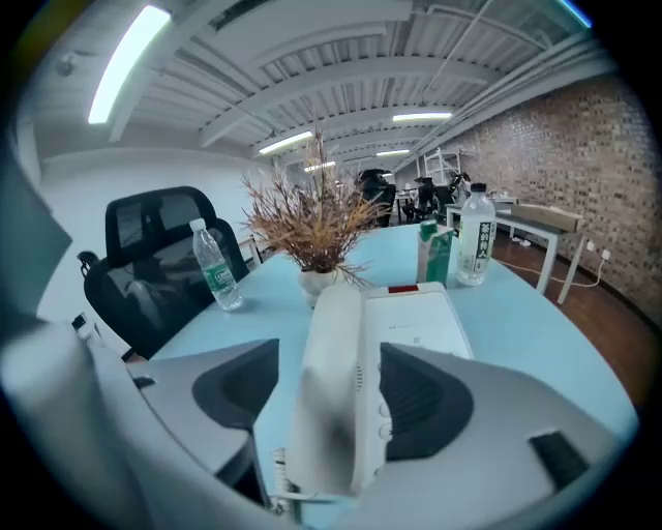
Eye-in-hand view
Question: Determine whether the spot at (x=193, y=193) or the spot at (x=431, y=201) is closer to the camera.
Answer: spot at (x=193, y=193)

Question: which one closer to camera, the spot at (x=463, y=291) or the spot at (x=358, y=141)?
Answer: spot at (x=463, y=291)

Question: Do you think the spot at (x=353, y=163) or the spot at (x=186, y=271) is closer to the camera?
Answer: spot at (x=186, y=271)

Question: Distance of the spot at (x=198, y=314) from the lens (mm)? Roughly is fine.
Answer: 368

Question: For the log: distance between the spot at (x=186, y=271) and the spot at (x=353, y=163) (mm)? Roughly is fine.
Answer: 5245

Question: What is the distance between the spot at (x=358, y=141) and the spot at (x=193, y=193), measured point to point (mm)? Roughly is fine.
Answer: 5064

Question: how far is it the spot at (x=463, y=291) to the spot at (x=431, y=201)
(Unit: mm) Roughly is fine.
Answer: 4075

